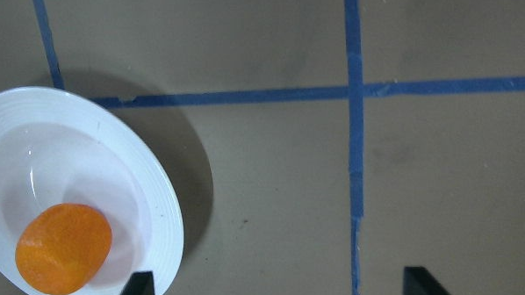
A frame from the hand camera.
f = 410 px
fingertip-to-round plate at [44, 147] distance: 27 centimeters
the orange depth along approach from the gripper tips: 16 centimeters
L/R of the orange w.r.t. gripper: Left
